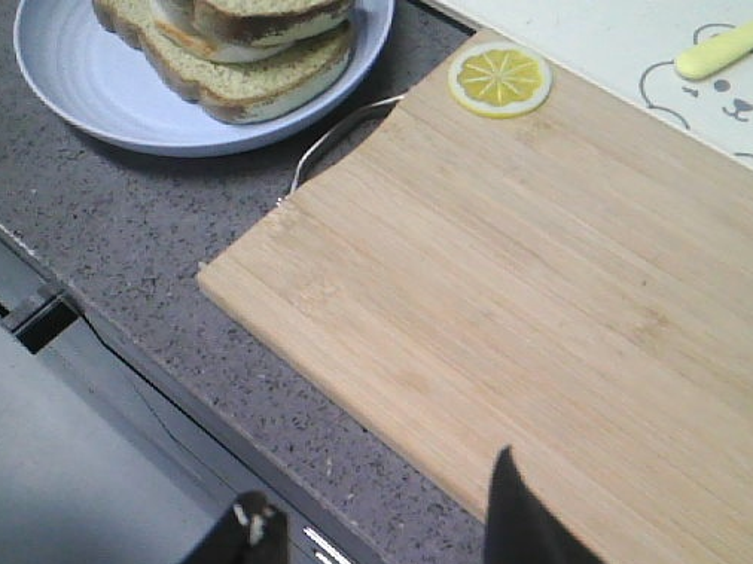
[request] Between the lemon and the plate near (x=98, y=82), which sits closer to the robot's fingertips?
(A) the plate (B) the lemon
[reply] B
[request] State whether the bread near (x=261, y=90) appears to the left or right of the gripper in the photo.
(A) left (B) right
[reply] A
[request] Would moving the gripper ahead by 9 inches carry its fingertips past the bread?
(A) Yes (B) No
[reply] B
